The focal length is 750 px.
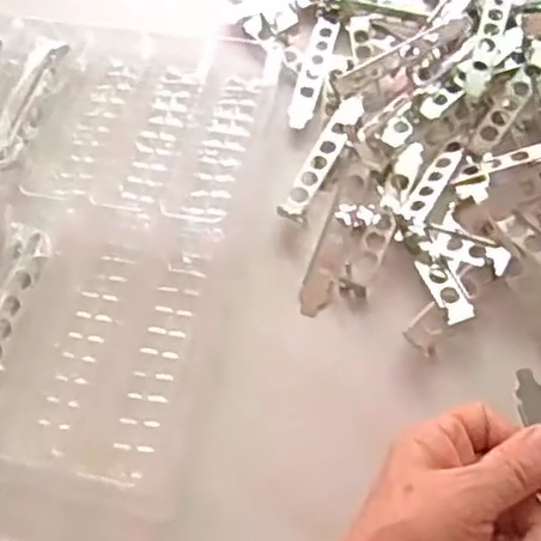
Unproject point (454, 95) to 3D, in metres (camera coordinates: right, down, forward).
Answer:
(0.136, -0.129, 0.540)

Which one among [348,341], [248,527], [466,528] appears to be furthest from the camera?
[348,341]

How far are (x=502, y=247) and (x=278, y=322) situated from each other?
0.493 ft

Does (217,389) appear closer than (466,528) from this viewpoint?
No

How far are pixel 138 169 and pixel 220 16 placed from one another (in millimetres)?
164

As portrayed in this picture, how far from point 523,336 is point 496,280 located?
3.7 cm

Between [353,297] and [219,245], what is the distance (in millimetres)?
97

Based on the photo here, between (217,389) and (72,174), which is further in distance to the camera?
(72,174)

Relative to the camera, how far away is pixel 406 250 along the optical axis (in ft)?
1.656

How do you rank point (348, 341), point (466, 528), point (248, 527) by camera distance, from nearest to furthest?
point (466, 528), point (248, 527), point (348, 341)

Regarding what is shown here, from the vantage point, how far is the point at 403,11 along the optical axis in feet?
2.009

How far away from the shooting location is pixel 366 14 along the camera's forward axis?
1.933ft

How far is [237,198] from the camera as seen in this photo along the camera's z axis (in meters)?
0.529

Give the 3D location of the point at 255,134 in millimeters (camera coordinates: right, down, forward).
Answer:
(-11, -101, 550)

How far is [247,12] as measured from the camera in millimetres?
607

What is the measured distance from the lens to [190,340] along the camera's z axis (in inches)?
19.33

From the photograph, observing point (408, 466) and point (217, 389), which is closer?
point (408, 466)

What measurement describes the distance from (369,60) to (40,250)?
28.3 centimetres

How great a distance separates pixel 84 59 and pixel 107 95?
0.044 metres

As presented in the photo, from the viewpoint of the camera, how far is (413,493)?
373mm

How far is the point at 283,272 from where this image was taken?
507 millimetres

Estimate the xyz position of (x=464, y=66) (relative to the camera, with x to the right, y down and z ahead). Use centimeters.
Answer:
(14.6, -15.3, 54.7)

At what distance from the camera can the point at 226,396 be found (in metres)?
0.472
